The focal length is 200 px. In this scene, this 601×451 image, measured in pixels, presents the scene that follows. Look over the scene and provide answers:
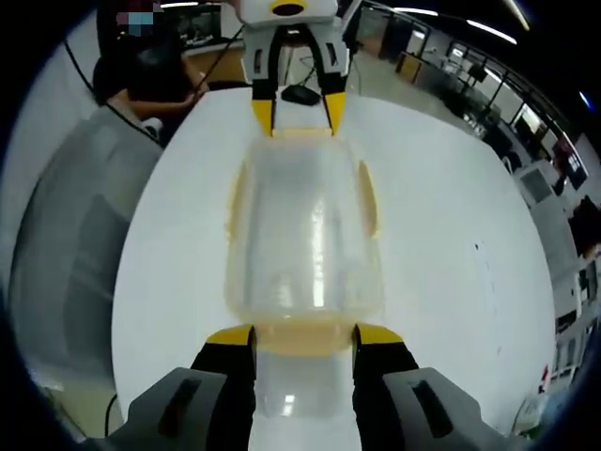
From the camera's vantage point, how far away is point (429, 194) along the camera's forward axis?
1.010 feet

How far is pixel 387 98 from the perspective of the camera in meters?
2.306

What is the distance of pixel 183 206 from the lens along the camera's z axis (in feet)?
0.804

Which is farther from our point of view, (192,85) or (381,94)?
(381,94)

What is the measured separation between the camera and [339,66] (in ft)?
0.452

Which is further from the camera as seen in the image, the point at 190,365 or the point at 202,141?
the point at 202,141

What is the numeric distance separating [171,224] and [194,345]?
0.161 metres

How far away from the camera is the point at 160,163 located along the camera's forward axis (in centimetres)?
28.2

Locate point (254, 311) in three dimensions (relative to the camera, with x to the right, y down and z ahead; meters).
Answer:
(-0.045, 0.076, 0.173)

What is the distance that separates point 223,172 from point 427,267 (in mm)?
332

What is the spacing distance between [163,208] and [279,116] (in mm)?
288

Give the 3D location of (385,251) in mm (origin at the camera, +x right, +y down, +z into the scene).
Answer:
(107, 27, 243)

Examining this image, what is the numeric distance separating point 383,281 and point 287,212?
0.461ft

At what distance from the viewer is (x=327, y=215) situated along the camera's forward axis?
21.2 cm

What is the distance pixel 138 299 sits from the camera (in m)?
0.176

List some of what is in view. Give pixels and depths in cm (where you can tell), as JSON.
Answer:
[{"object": "clear plastic container", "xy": [300, 235]}, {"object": "dark mouse", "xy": [300, 94], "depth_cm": 39.4}, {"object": "grey mesh chair", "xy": [67, 254]}, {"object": "person", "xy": [150, 75]}]

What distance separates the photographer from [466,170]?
0.383m

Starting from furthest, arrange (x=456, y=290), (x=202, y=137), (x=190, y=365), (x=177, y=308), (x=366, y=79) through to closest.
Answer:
(x=366, y=79), (x=202, y=137), (x=456, y=290), (x=177, y=308), (x=190, y=365)
